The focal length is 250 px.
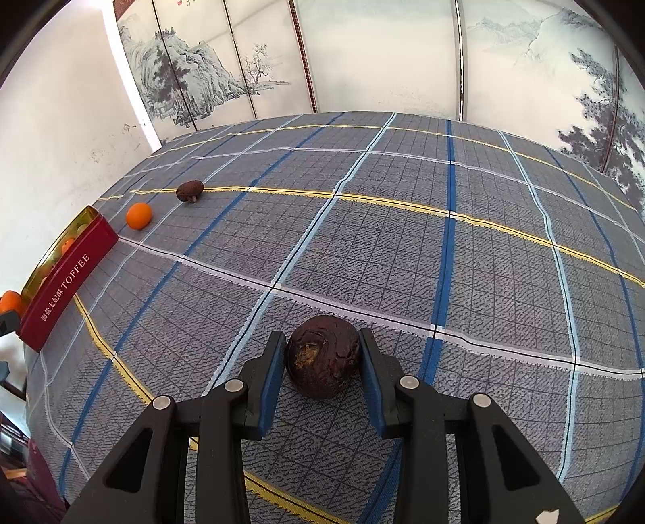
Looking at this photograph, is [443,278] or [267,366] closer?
[267,366]

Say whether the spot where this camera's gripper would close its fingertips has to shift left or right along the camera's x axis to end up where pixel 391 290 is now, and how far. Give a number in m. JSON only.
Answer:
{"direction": "right", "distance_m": 0.042}

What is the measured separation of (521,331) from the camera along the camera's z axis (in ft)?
0.355

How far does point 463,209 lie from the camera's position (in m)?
0.182

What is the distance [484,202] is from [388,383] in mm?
197

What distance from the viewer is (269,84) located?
2.636ft

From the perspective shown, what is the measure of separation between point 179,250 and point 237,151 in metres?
0.244

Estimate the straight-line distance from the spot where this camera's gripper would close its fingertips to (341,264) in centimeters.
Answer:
5.7

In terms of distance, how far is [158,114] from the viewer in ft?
3.913

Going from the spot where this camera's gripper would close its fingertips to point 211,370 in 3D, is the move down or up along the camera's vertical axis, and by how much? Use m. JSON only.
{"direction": "down", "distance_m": 0.021}

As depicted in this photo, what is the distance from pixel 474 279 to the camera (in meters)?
0.138

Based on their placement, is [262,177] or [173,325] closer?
[173,325]

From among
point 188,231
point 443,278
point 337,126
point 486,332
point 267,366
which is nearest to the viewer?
point 267,366

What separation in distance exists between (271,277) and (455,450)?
157mm

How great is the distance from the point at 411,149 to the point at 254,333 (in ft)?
0.912

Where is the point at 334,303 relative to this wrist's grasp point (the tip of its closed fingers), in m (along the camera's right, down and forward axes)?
(0.007, -0.019, 0.017)

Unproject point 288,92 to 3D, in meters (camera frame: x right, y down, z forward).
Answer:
(-0.125, -0.705, 0.772)

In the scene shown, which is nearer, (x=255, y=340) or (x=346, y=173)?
(x=255, y=340)

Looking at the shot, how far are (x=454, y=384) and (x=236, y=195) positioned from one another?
0.264 metres

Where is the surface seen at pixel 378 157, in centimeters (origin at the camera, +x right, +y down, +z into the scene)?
(6.8, -13.6, 26.3)

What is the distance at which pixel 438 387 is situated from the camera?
0.336 ft

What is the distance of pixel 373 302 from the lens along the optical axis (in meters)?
0.142

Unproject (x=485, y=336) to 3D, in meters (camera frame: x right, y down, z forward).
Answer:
(0.093, 0.035, 0.113)

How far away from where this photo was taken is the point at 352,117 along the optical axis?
39.6cm

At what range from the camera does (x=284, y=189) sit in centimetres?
24.4

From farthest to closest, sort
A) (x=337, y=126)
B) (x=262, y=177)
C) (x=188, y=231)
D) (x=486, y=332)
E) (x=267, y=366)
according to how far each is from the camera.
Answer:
(x=337, y=126)
(x=262, y=177)
(x=188, y=231)
(x=486, y=332)
(x=267, y=366)

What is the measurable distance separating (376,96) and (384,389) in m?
0.828
